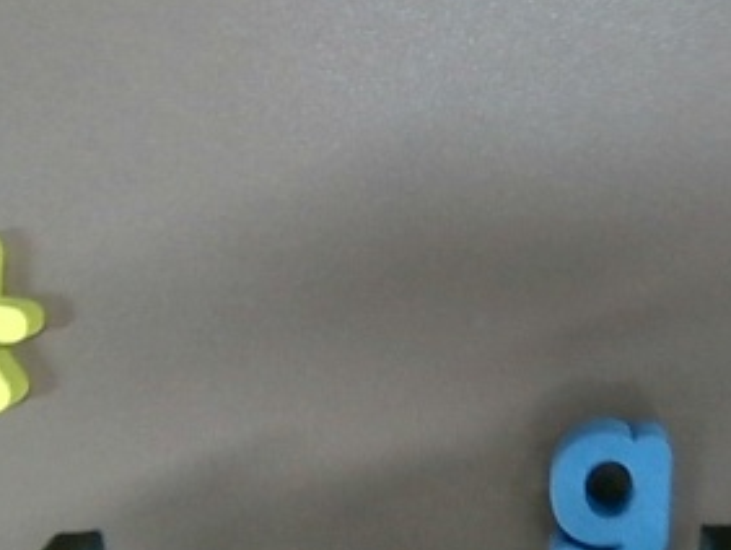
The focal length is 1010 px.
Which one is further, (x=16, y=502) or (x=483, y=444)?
(x=16, y=502)

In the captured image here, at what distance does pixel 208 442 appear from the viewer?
0.729ft

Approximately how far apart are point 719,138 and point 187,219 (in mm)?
110

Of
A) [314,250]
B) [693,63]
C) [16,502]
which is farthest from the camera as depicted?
[16,502]

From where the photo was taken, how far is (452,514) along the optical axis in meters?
0.215

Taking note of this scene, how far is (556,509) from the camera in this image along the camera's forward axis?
200mm

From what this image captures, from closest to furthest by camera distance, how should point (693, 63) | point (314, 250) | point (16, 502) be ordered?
point (693, 63)
point (314, 250)
point (16, 502)

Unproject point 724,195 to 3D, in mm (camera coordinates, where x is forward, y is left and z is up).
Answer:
(194, -72, 16)

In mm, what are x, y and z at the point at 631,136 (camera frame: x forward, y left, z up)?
(195, -53, 28)

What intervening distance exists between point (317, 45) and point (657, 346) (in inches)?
3.64

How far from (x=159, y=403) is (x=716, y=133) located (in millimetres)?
129

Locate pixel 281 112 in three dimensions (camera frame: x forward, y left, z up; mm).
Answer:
(207, 17, 34)

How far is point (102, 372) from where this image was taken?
0.224 meters

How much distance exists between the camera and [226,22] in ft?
0.677

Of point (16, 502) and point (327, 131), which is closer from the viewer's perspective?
point (327, 131)

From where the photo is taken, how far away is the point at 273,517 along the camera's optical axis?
0.730ft

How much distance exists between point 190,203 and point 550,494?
0.096 metres

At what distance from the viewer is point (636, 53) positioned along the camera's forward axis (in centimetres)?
19.2

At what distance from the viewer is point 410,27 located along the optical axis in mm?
200

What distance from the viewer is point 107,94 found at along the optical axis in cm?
21.4

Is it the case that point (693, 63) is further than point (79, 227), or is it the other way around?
point (79, 227)

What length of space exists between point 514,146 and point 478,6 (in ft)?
0.095

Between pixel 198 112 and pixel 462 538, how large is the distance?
0.343 ft
